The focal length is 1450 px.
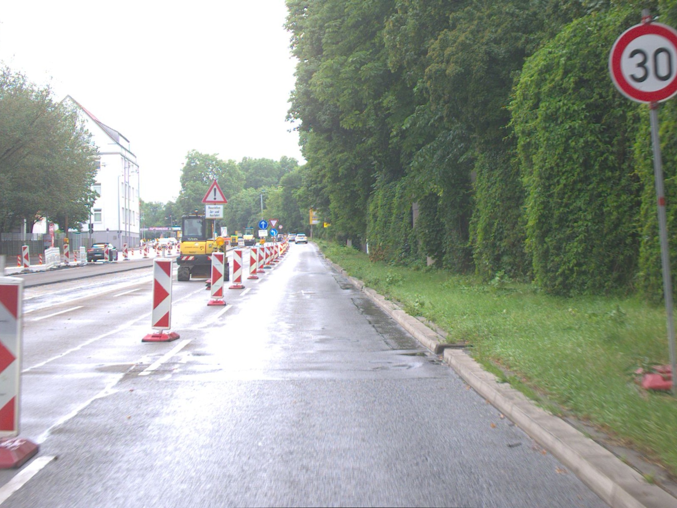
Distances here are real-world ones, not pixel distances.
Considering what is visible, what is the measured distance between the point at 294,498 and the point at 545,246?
18786 millimetres

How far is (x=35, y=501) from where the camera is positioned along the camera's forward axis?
8709 mm

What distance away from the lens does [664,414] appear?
10202 mm

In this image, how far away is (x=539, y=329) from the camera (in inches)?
783

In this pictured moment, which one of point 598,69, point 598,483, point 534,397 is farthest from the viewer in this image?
point 598,69

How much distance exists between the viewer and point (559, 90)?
87.4 feet

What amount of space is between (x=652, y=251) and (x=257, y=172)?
21838 millimetres

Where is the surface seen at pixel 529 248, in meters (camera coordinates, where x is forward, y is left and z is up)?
(32.99, -4.36, 0.12)

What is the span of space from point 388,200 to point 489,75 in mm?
46004

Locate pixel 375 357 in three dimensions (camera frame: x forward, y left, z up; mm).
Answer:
(20028, -510, -1424)

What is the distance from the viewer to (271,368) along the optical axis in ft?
59.9

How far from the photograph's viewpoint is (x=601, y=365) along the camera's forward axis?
1454cm

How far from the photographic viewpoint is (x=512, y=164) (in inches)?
1321

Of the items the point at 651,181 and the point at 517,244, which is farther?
the point at 517,244

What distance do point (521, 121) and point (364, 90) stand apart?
37.4 ft

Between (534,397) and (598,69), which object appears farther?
(598,69)

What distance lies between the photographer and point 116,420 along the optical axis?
12772 millimetres

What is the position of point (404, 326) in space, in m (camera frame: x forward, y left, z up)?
(28.11, -1.28, -1.39)

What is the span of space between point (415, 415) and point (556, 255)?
14.4 meters

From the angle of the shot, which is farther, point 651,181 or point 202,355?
point 651,181

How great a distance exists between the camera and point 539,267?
32897 millimetres

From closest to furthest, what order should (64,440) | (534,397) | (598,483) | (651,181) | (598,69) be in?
1. (598,483)
2. (64,440)
3. (534,397)
4. (651,181)
5. (598,69)

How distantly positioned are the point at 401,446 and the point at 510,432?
1118 mm
